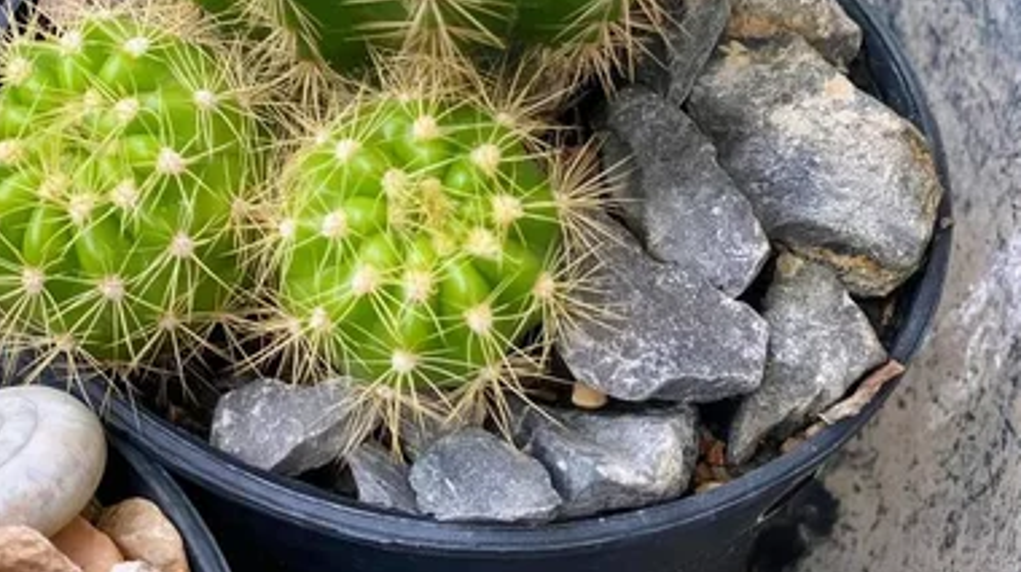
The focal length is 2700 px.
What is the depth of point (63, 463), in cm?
40.8
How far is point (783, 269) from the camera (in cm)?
44.9
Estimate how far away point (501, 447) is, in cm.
41.9
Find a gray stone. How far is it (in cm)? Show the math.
Location: (820, 162)
Endpoints: (718, 52), (920, 261)
Span in pixels = √((920 - 718)² + (261 - 52)²) = 291 px
Real span ≈ 4.9 cm
Distance from the camera = focal length · real span / span in pixels = 2700 · 4.9 / 291 = 45.5 cm
